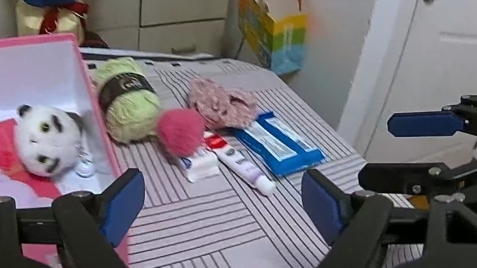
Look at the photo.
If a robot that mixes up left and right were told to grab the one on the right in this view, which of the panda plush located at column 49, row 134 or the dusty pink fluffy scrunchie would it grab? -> the panda plush
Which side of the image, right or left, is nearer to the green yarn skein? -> left
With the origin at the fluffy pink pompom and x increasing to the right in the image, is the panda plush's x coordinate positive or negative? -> negative
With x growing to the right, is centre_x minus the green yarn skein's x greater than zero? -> yes
